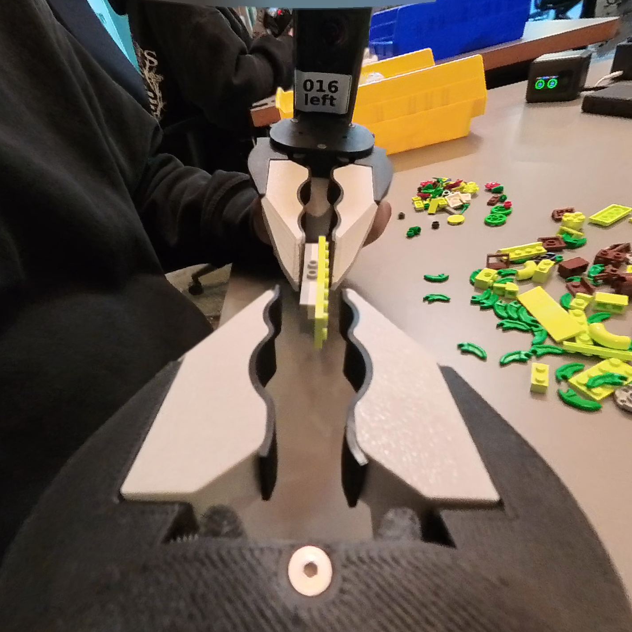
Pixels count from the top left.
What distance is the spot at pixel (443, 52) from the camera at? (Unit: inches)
Roughly 30.7in from the viewpoint.

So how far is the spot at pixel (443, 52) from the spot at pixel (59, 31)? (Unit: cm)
Somewhere around 76.2cm.

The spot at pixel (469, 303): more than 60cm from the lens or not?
no

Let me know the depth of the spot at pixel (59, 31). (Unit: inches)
Close to 11.2in.

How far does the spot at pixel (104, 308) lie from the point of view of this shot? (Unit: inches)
I'd say 9.3in.

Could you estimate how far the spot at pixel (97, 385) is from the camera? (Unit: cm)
I'd estimate 20.4cm.

